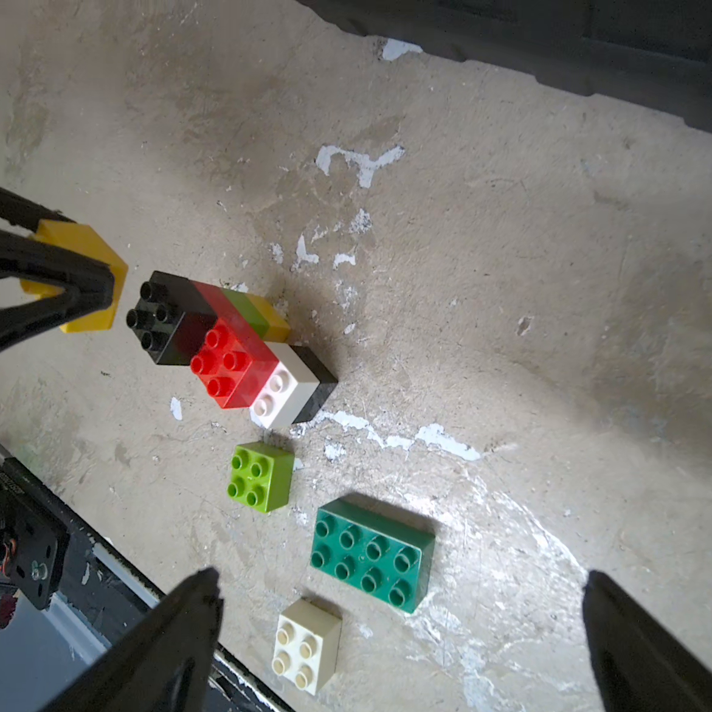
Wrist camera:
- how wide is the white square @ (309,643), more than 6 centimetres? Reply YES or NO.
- NO
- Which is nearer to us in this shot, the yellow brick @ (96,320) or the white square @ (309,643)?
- the yellow brick
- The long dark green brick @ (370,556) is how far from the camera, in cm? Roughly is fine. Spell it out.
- twenty-one centimetres
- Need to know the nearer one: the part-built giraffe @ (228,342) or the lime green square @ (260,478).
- the part-built giraffe
